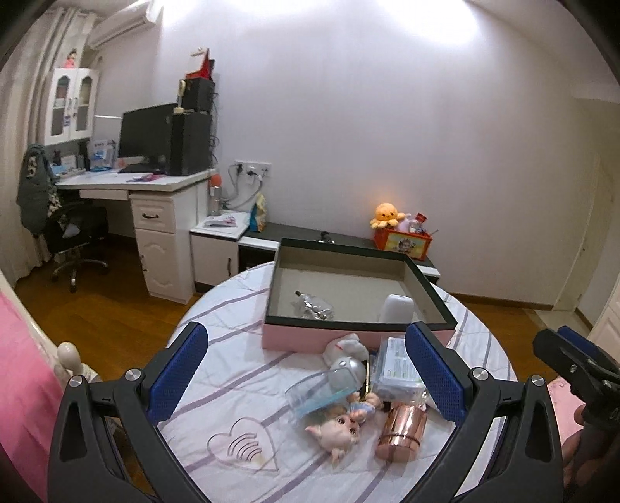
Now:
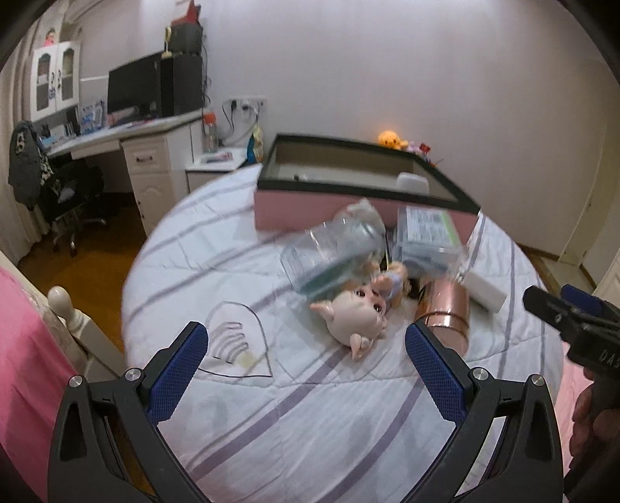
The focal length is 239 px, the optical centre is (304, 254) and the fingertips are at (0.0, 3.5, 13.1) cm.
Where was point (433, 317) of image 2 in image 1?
[394, 437]
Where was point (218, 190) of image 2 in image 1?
[228, 301]
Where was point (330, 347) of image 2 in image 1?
[318, 451]
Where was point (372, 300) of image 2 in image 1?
[349, 426]
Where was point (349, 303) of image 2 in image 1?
[332, 430]
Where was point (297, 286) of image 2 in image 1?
[296, 413]
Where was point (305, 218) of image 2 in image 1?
[303, 344]
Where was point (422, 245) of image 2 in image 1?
[394, 380]
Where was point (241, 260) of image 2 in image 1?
[252, 381]
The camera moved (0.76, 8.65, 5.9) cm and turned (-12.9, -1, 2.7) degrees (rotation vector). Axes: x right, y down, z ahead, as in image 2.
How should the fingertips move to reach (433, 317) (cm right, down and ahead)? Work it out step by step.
Same point in image 1: (394, 437)
Lens distortion: too large to triangulate
Estimated depth ≈ 13.9 cm
Right of the camera ≈ 8.7 cm
Down from the camera ≈ 4.2 cm
From the fingertips = (right, down, depth) − fingertips = (8.7, 4.2, 13.9) − (0.0, 3.5, 13.1) = (8.7, 0.7, 0.8) cm
Between the fingers? no
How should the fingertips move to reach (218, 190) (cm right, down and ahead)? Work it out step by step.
Same point in image 1: (228, 301)
Lens distortion: too large to triangulate
Estimated depth ≈ 32.4 cm
Right of the camera ≈ -12.4 cm
Down from the camera ≈ -9.2 cm
From the fingertips = (right, down, depth) − fingertips = (-12.4, -9.2, 32.4) − (0.0, 3.5, 13.1) = (-12.4, -12.7, 19.3) cm
Between the fingers? no
